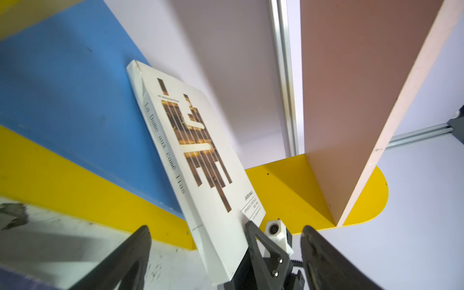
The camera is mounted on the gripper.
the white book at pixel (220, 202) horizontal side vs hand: left
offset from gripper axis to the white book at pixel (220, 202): left: 1.1 cm, down: 7.9 cm
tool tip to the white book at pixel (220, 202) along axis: 10.0 cm
